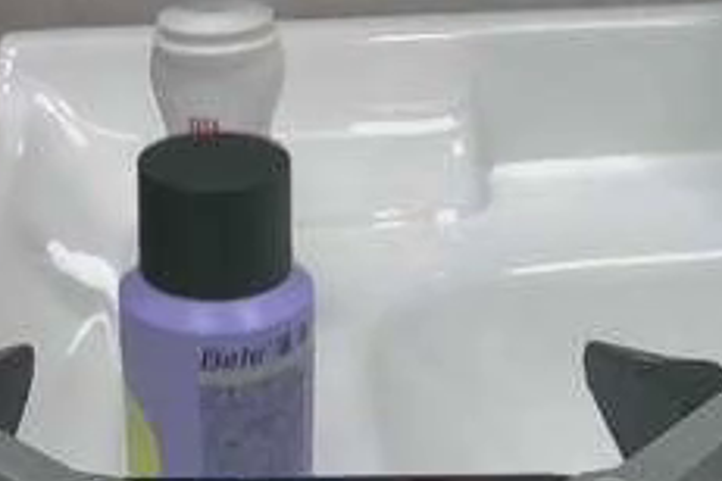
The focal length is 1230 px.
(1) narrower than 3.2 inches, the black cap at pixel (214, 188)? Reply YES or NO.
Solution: YES
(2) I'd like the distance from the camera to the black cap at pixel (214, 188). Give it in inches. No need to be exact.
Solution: 10 inches
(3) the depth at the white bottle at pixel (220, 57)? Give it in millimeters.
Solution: 382 millimeters
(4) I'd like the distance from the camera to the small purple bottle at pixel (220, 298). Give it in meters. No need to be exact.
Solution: 0.27 meters
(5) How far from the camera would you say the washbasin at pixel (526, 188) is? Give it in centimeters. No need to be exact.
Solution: 56 centimeters
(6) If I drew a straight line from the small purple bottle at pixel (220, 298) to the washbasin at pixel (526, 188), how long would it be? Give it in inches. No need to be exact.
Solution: 13 inches
